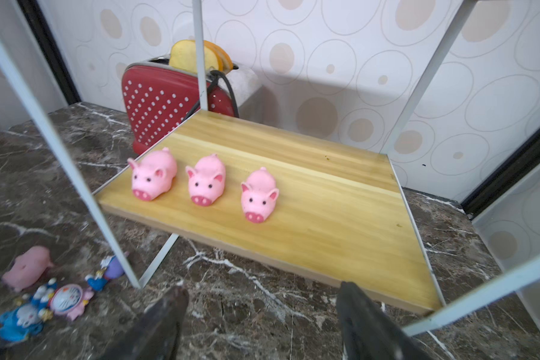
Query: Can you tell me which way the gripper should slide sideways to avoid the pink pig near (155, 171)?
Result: right
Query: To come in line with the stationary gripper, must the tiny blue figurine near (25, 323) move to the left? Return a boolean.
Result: False
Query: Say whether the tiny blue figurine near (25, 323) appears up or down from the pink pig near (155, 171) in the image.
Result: down
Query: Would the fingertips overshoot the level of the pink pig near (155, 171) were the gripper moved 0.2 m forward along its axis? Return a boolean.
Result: True
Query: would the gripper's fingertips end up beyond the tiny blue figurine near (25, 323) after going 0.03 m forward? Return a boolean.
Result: False
